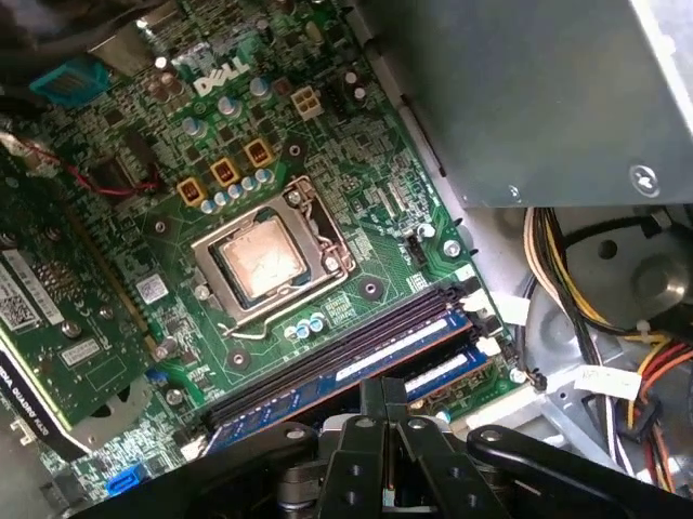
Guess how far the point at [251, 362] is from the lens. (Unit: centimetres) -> around 21.4 cm
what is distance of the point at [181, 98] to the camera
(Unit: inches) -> around 7.8 in
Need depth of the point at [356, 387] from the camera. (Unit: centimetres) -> around 17.9 cm
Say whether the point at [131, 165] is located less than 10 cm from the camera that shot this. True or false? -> false
